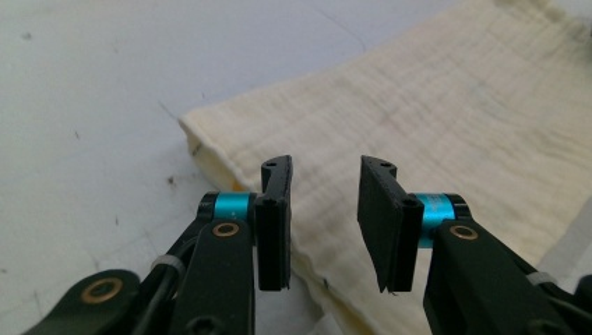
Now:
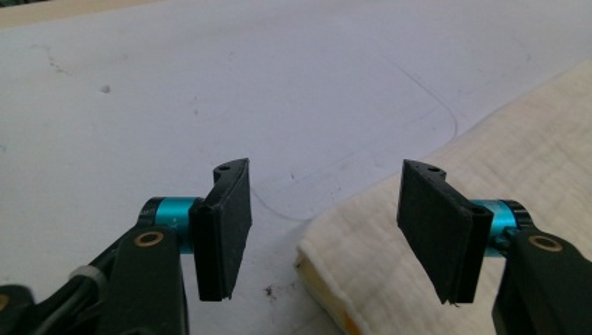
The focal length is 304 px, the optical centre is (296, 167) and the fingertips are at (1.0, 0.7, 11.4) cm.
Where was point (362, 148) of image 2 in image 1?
[271, 71]
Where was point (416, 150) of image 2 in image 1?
[323, 68]
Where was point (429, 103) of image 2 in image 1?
[341, 36]
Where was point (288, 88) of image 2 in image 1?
[206, 29]
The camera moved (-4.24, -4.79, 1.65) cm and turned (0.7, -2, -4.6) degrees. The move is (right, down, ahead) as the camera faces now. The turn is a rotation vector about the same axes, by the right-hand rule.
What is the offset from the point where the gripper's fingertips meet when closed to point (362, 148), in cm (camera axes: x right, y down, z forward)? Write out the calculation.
Same point in image 1: (271, 71)
Lens distortion: small
Without the rotation = (271, 71) rotated by (-0.7, 2, 4.6) degrees = (289, 74)
Shift in y = 74 - 148 = -74 px
Pixels from centre = 74 - 167 = -93 px
Depth = (focal length · move down - pixels from centre · move ahead) / shift = (304 · (-4.79) - (-93) · 1.65) / (-74) = (-1456.16 - (-153.45)) / (-74) = -1302.71 / (-74) = 17.6 cm
Right of the camera = (x - centre x) · depth / focal length = (362 - 296) · 17.6 / 304 = 3.8 cm
Down from the camera = (y - centre y) · depth / focal length = (148 - 167) · 17.6 / 304 = -1.1 cm
Offset = (right, down, depth) - fingertips = (3.8, -1.1, 17.6) - (1.0, 0.7, 11.4) = (2.8, -1.8, 6.2) cm
Between the fingers? no
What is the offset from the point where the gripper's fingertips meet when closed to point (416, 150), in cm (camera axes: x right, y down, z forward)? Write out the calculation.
Same point in image 1: (323, 68)
Lens distortion: small
Without the rotation = (323, 68) rotated by (-0.7, 2, 4.6) degrees = (341, 75)
Shift in x = 341 - 416 = -75 px
Pixels from centre = 341 - 296 = 45 px
Depth = (focal length · move right - pixels from centre · move ahead) / shift = (304 · (-4.24) - 45 · 1.65) / (-75) = (-1288.96 - 74.25) / (-75) = -1363.21 / (-75) = 18.2 cm
Right of the camera = (x - centre x) · depth / focal length = (416 - 296) · 18.2 / 304 = 7.2 cm
Down from the camera = (y - centre y) · depth / focal length = (150 - 167) · 18.2 / 304 = -1.0 cm
Offset = (right, down, depth) - fingertips = (7.2, -1.0, 18.2) - (1.0, 0.7, 11.4) = (6.2, -1.7, 6.8) cm
Between the fingers? no
